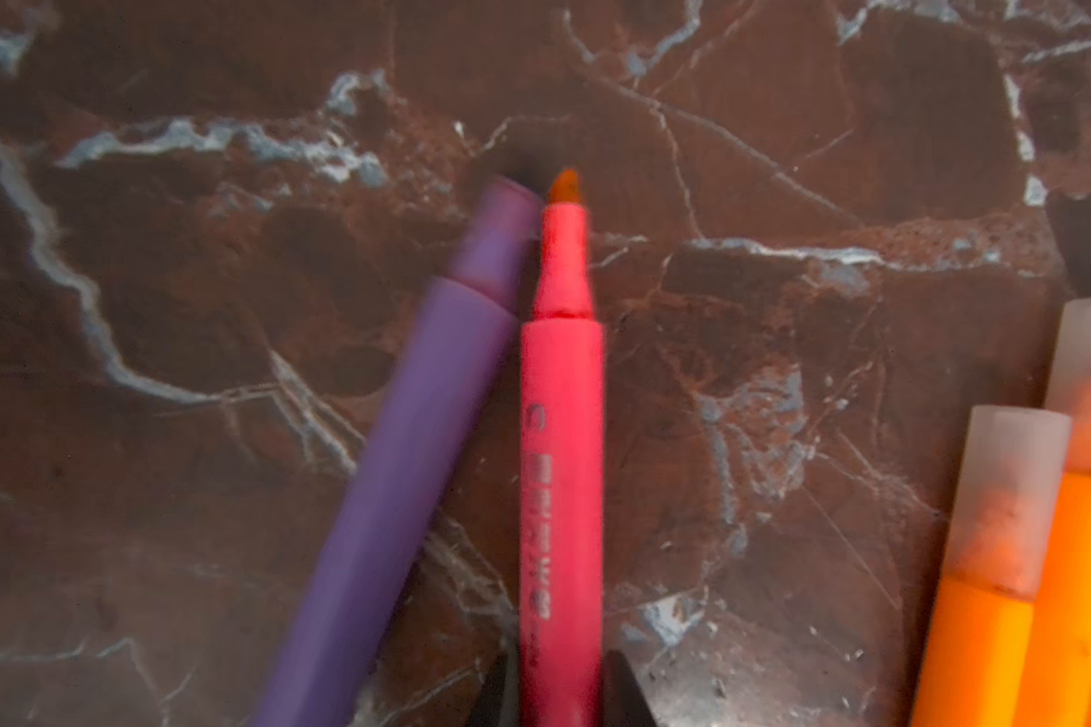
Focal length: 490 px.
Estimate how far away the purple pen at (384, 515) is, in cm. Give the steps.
True span ~ 1.5 cm
Edge pixels: (344, 499), (425, 533)
Apparent span = sqrt((425 - 344)**2 + (533 - 499)**2) = 88 px
Depth = focal length * true span / apparent span = 490 * 1.5 / 88 = 8.4 cm
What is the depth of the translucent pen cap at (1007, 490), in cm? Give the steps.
True span ~ 3.4 cm
Edge pixels: (989, 588), (1023, 408)
Apparent span = sqrt((1023 - 989)**2 + (588 - 408)**2) = 183 px
Depth = focal length * true span / apparent span = 490 * 3.4 / 183 = 9.1 cm
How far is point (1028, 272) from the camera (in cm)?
10.8
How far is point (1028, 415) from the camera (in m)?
0.10
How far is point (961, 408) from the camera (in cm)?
10.7
